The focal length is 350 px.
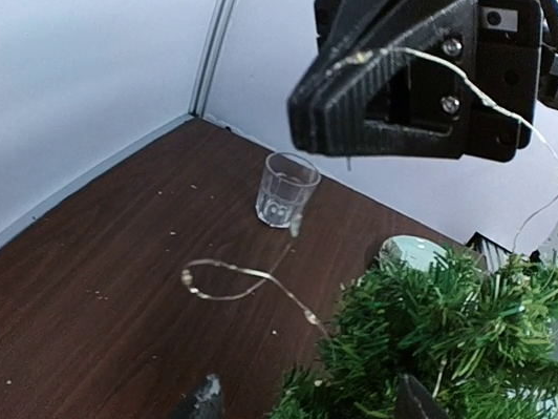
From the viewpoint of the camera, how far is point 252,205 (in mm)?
564

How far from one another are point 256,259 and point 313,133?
0.402 metres

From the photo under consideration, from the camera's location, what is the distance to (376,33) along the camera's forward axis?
0.092 meters

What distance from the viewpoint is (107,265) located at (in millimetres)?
388

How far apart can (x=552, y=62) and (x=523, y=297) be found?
156 mm

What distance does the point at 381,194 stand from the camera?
29.77 inches

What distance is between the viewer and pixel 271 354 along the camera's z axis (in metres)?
0.369

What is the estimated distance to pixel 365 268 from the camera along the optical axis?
0.528 meters

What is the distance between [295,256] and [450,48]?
419 millimetres

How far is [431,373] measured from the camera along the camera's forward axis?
135 millimetres

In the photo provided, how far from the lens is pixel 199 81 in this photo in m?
0.735

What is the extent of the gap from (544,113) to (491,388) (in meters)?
0.658

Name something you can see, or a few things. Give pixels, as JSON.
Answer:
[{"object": "thin light wire", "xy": [247, 273]}, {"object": "small glass", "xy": [286, 188]}]

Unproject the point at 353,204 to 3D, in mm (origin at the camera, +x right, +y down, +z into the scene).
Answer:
(142, -10, 660)

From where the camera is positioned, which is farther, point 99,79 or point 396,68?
point 99,79

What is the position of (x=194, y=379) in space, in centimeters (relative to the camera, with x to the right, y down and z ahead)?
(-8.6, 16.8, 31.9)

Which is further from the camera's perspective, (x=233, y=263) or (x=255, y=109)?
(x=255, y=109)

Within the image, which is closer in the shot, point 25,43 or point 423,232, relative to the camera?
point 25,43
